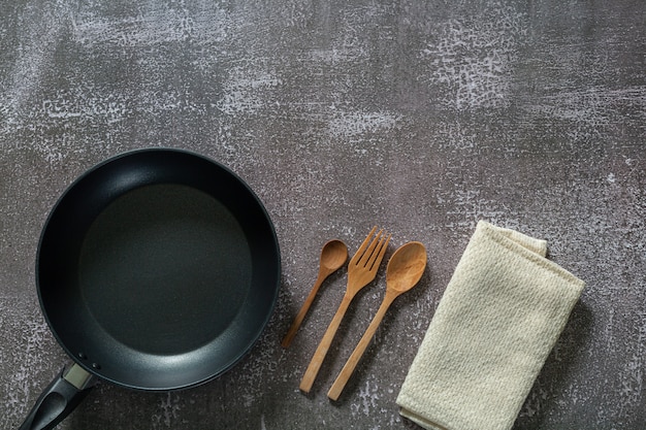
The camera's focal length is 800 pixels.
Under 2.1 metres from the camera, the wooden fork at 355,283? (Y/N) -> Y
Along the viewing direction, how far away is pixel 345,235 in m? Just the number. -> 0.881
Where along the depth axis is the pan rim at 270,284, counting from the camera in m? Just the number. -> 0.855
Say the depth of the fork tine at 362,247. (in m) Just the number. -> 0.868
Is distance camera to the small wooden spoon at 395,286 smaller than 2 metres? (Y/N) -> Y
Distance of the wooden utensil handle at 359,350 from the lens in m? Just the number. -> 0.857
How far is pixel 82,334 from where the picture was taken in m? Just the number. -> 0.859
